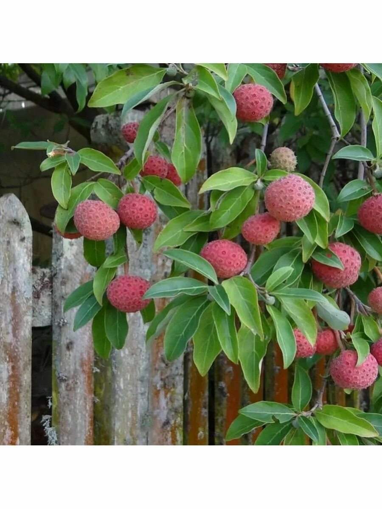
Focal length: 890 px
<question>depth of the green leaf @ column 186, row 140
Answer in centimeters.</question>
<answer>58.2cm</answer>
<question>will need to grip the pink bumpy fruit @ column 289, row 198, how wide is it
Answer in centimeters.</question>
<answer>3.1cm</answer>
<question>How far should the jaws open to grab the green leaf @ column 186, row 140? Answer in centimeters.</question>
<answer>1.7cm</answer>
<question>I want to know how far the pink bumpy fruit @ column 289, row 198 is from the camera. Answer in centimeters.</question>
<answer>54.5cm</answer>
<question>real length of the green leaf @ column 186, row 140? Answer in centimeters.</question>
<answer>5.5cm</answer>
